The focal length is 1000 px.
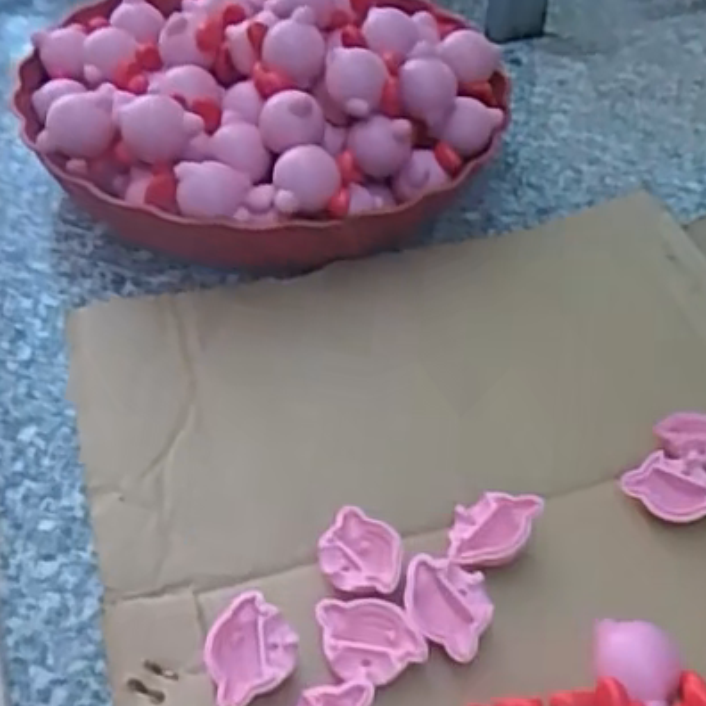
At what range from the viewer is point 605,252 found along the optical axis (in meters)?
0.47

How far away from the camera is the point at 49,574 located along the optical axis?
0.36 meters

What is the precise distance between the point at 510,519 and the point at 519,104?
1.002 feet

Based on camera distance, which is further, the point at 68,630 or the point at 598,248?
the point at 598,248

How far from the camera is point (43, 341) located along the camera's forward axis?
447 millimetres

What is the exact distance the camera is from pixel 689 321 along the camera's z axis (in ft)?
1.39

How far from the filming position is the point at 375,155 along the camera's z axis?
448 mm

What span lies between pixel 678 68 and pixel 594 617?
15.58 inches

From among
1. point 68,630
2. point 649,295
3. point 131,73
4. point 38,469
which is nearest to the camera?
point 68,630

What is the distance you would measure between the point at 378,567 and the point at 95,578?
10.3 cm

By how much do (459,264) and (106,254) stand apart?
0.558ft

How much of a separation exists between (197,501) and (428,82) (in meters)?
0.22

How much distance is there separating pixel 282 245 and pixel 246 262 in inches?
1.05

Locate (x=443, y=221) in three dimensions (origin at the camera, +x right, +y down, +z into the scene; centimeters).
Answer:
(4.5, -6.5, 49.4)

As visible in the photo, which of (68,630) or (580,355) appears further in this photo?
(580,355)

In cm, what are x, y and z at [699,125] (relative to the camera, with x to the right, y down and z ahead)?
(20.0, -13.1, 56.4)

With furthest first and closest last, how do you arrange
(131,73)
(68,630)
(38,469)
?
(131,73) > (38,469) > (68,630)

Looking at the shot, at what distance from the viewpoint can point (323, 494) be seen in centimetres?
38.5

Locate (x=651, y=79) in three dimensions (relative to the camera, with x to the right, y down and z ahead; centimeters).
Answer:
(18.1, -16.6, 59.4)

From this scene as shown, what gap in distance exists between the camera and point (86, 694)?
1.091 feet

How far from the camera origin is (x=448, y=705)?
322mm

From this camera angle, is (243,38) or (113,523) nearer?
(113,523)

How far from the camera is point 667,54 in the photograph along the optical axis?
2.012 feet
